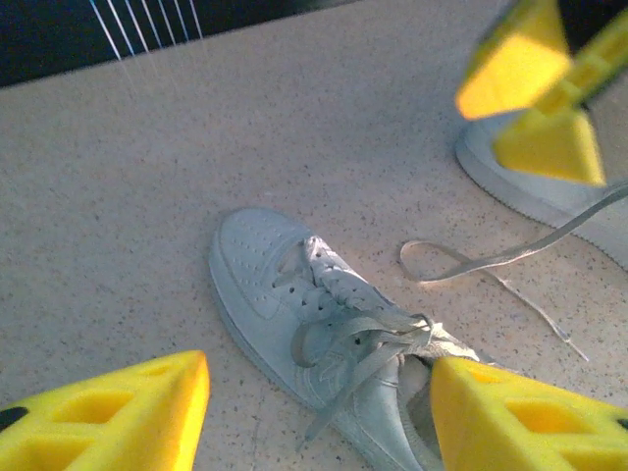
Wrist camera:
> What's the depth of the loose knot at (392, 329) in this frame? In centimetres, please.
19.5 centimetres
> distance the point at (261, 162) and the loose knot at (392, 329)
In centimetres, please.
25.8 centimetres
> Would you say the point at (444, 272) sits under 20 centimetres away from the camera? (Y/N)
N
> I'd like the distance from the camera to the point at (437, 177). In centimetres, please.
38.6 centimetres
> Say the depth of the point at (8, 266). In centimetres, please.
34.2 centimetres
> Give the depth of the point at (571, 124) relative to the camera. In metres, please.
0.131 metres
